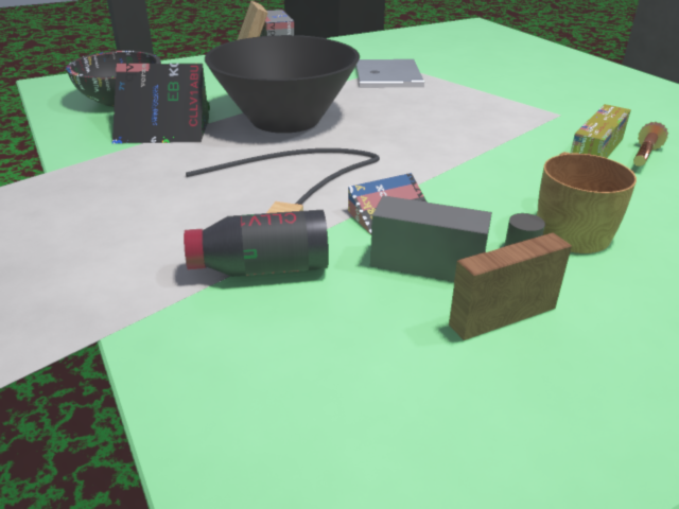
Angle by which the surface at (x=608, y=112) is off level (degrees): 0
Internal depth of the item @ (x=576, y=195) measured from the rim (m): 0.06
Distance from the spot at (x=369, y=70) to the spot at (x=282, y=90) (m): 0.27
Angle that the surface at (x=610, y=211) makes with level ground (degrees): 88
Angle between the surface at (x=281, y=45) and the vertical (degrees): 28
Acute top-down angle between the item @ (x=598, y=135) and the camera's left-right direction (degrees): 54
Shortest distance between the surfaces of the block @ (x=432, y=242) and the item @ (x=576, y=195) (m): 0.06
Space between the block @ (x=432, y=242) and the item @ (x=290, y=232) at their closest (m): 0.03
